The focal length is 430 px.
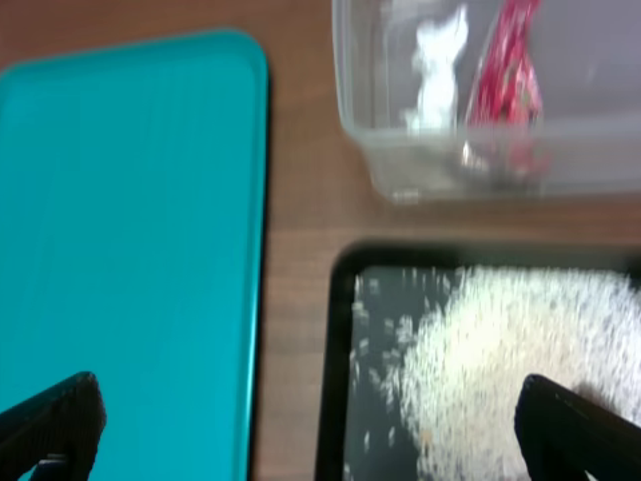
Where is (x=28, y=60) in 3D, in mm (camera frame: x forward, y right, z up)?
(443, -308, 190)

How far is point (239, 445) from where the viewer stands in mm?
294

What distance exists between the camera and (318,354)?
0.991 feet

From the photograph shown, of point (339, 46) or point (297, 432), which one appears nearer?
point (339, 46)

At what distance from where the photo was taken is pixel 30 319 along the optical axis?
1.165 ft

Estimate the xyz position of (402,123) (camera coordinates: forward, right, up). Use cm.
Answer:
(33.1, 6.2, 8.9)

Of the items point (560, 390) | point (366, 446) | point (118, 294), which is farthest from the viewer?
point (118, 294)

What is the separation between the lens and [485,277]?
0.291 meters

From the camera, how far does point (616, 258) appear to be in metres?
0.279

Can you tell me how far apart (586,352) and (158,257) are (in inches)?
12.15

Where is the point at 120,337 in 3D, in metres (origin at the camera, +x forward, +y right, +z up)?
(0.334, -0.157, -0.076)

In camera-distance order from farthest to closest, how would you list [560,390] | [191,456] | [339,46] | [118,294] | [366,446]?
[118,294] → [191,456] → [366,446] → [339,46] → [560,390]

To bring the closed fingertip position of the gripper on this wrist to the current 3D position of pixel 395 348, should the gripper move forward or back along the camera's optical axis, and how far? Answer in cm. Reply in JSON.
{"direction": "forward", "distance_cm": 19.5}

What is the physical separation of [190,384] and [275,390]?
0.065 m

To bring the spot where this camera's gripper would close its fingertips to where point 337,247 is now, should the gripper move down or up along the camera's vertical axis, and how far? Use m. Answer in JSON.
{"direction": "up", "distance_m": 0.029}

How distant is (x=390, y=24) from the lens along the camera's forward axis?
35.6 cm

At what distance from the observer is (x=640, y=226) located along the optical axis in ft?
0.927

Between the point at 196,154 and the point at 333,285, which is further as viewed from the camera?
the point at 196,154

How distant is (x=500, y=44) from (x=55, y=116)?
0.397m

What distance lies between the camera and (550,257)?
28.7cm

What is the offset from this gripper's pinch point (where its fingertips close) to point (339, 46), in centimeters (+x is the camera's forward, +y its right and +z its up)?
(14.7, 1.4, 14.3)

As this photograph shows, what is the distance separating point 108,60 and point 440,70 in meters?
0.308

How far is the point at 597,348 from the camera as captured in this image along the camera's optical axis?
0.872 feet

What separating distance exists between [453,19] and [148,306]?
320 mm

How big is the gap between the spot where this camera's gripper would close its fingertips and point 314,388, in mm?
212

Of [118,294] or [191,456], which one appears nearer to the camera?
[191,456]

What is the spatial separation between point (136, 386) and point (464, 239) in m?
0.263
